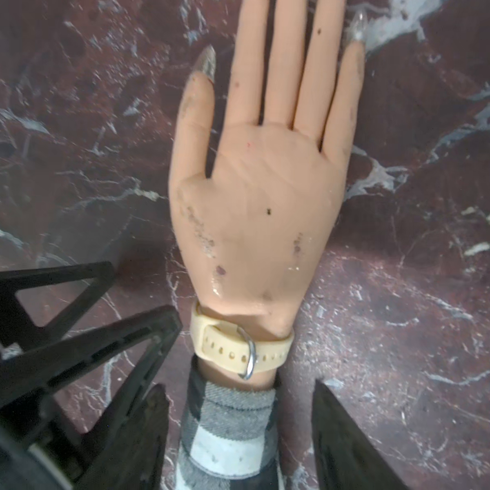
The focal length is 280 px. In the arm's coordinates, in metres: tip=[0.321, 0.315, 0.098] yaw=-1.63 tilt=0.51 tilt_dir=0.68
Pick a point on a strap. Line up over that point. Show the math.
Strap: at (221, 346)
Where the gripper would land: (272, 340)
Error right in the picture ≈ -0.023 m
Error up in the picture ≈ -0.001 m
Picture right, in the arm's axes = (cos(yaw), sin(yaw)) = (cos(-1.63), sin(-1.63)) = (-0.059, -0.998)
Picture up, in the arm's axes = (-sin(yaw), cos(yaw)) = (0.998, -0.059)
Move = error right * picture right + error up * picture up = -0.023 * (-0.059, -0.998) + (-0.001) * (0.998, -0.059) = (0.000, 0.023) m
New position = tip + move = (0.321, 0.315) + (0.000, 0.023) = (0.321, 0.338) m
Distance to move = sqrt(0.000^2 + 0.023^2) = 0.023 m
Lined up before moving (within 0.02 m)? 0.023 >= 0.02, so no
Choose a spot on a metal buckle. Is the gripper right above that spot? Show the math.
Metal buckle: at (253, 354)
Where the gripper would land: (272, 340)
Error right in the picture ≈ -0.007 m
Error up in the picture ≈ -0.004 m
Picture right, in the arm's axes = (cos(yaw), sin(yaw)) = (cos(-1.63), sin(-1.63)) = (-0.059, -0.998)
Picture up, in the arm's axes = (-sin(yaw), cos(yaw)) = (0.998, -0.059)
Move = error right * picture right + error up * picture up = -0.007 * (-0.059, -0.998) + (-0.004) * (0.998, -0.059) = (-0.004, 0.007) m
New position = tip + move = (0.321, 0.315) + (-0.004, 0.007) = (0.317, 0.322) m
Distance to move = sqrt((-0.004)^2 + 0.007^2) = 0.008 m
Lined up (within 0.02 m)? 0.008 < 0.02, so yes
